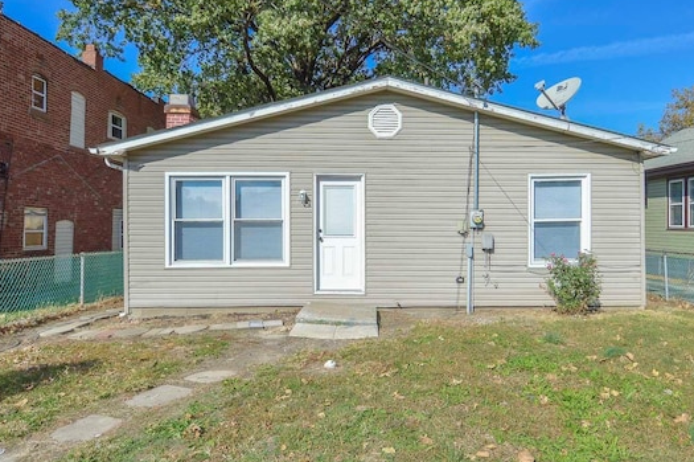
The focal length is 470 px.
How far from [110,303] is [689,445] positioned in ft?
30.3

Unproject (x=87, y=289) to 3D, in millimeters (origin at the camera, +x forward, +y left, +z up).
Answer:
(9519, 5124, -1148)

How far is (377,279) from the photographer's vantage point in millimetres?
7584

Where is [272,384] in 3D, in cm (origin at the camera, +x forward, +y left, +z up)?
(435, 67, -140)

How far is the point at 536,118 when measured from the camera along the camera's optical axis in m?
7.26

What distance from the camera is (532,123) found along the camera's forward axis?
7.37 metres

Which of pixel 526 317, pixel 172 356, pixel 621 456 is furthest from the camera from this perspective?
pixel 526 317

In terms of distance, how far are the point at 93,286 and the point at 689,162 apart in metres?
14.1

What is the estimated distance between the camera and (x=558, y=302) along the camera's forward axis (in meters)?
7.21

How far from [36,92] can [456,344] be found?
12284mm

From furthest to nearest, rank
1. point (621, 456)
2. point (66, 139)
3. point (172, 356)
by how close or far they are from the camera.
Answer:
point (66, 139) → point (172, 356) → point (621, 456)

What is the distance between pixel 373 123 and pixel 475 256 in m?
2.70

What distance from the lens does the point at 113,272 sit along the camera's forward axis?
33.4 ft

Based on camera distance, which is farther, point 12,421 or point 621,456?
point 12,421

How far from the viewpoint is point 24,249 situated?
1165 centimetres

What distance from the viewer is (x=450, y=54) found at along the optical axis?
15149mm

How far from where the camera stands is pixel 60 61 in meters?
12.9

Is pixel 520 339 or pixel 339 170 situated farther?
pixel 339 170

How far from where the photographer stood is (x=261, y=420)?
3537 millimetres

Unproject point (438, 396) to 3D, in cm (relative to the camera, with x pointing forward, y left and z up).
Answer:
(394, -77, -139)

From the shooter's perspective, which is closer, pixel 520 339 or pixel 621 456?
pixel 621 456

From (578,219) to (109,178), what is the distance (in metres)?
13.4

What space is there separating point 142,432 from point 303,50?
14721mm
